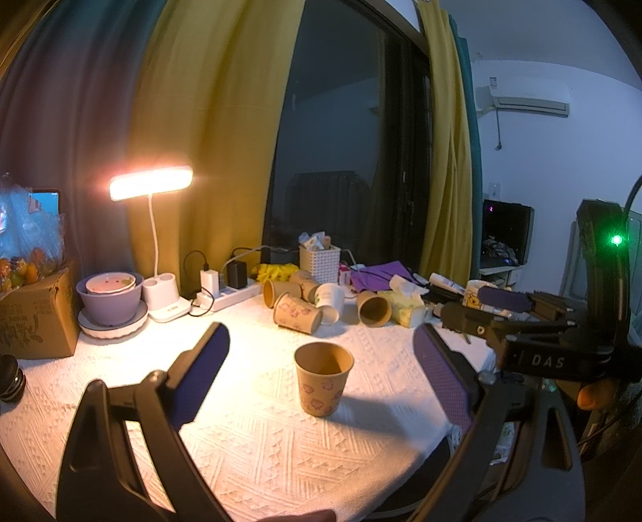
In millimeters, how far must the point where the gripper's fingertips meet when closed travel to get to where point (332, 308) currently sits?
385

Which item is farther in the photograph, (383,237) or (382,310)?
(383,237)

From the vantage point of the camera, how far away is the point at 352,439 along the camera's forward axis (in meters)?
0.24

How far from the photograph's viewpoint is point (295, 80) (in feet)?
2.51

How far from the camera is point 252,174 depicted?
0.58 metres

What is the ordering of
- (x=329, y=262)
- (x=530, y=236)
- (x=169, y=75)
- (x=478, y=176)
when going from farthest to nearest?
(x=530, y=236)
(x=478, y=176)
(x=329, y=262)
(x=169, y=75)

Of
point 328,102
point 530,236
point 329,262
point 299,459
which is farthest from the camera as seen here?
point 530,236

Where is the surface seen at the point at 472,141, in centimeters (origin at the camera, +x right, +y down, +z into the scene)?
(87.5, -67.7, 108.6)

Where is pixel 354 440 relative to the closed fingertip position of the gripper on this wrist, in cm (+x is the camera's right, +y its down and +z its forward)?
(4.3, 18.1, 10.5)

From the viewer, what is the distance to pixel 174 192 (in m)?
0.46

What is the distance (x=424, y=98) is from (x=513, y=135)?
122.8 cm

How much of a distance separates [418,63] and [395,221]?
1.03m

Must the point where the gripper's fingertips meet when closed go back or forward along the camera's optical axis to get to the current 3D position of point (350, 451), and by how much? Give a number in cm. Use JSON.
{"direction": "forward", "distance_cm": 8.7}

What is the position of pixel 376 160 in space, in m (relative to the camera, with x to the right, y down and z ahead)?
(0.321, -0.556, 1.275)

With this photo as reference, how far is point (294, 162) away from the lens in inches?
34.09

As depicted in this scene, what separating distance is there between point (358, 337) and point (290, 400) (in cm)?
21.8

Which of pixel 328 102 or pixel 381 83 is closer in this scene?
pixel 328 102

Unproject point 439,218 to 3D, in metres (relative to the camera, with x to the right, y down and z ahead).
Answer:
(0.631, -0.221, 1.175)

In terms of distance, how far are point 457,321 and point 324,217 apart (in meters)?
0.90

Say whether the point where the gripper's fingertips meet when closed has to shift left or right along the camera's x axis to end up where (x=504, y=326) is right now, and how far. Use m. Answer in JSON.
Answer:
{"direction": "right", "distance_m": 0.112}

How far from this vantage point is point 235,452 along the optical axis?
0.654ft

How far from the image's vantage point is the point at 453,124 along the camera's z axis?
3.495 feet

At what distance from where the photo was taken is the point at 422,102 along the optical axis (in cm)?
111.6

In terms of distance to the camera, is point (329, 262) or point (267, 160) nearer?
point (267, 160)

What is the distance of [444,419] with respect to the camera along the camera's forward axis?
256 mm

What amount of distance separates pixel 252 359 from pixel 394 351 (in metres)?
0.26

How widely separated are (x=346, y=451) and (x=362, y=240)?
1.13 metres
